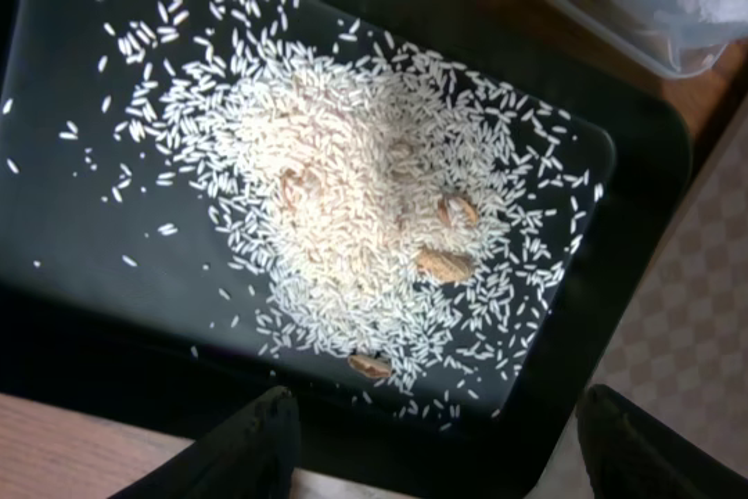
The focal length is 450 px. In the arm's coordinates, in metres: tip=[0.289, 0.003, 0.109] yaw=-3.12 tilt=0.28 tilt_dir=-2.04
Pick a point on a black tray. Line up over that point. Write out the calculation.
Black tray: pixel (79, 361)
Where the gripper would land: (401, 272)
Gap right in the picture ≈ -0.133 m
Gap up in the picture ≈ -0.031 m
Picture right, in the arm's axes = (cos(yaw), sin(yaw)) = (cos(-3.12), sin(-3.12)) = (-1.000, -0.022)
Picture up, in the arm's axes = (-sin(yaw), cos(yaw)) = (0.022, -1.000)
Move = gap right × picture right + gap up × picture up = -0.133 × (-1.000, -0.022) + (-0.031) × (0.022, -1.000) = (0.132, 0.034) m
New position = tip + move = (0.289, 0.003) + (0.132, 0.034) = (0.421, 0.037) m
Length of the move = √(0.132² + 0.034²) = 0.136 m
Lined up already (within 0.02 m)? 0.136 ≥ 0.02, so no
